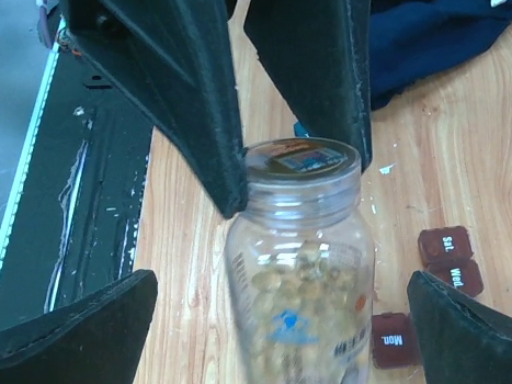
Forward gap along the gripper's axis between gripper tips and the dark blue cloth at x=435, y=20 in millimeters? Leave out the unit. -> 318
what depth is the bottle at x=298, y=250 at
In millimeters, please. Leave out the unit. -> 122
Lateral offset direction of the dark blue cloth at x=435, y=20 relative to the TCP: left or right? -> right
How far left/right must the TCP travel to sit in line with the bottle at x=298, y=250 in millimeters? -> right: 6
